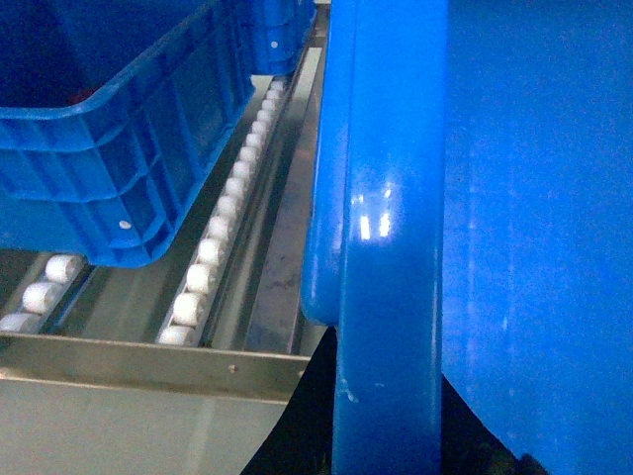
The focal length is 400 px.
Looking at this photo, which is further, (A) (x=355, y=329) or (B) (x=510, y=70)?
(B) (x=510, y=70)

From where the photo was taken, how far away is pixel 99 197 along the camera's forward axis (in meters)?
0.330

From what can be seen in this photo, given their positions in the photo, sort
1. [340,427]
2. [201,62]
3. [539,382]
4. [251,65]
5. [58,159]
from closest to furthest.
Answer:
[340,427], [539,382], [58,159], [201,62], [251,65]

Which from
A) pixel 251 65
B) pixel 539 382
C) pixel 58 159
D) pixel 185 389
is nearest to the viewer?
pixel 539 382

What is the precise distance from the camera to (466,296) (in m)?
0.213

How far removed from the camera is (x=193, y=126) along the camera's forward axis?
44.0cm

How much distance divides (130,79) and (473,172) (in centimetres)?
27.3

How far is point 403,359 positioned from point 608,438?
0.638 feet

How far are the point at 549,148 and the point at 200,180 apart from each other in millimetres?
354

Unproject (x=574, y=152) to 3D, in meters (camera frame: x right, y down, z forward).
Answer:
(0.139, -0.053, 0.223)

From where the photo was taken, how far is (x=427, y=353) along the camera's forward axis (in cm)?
6.2

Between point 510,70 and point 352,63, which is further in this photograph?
point 510,70

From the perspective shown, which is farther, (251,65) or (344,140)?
(251,65)

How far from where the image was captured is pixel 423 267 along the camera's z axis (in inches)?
2.47

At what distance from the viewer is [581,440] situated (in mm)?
192

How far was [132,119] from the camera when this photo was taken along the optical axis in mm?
328

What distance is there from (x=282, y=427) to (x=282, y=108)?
62.6 centimetres

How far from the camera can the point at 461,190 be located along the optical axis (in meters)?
0.224

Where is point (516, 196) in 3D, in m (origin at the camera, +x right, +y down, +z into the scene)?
(0.106, -0.028, 0.221)

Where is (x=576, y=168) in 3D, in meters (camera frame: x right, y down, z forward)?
(0.140, -0.044, 0.222)

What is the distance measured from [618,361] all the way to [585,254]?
5.7 cm

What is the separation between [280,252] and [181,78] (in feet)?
0.705

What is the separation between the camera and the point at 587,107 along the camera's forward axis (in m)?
0.227
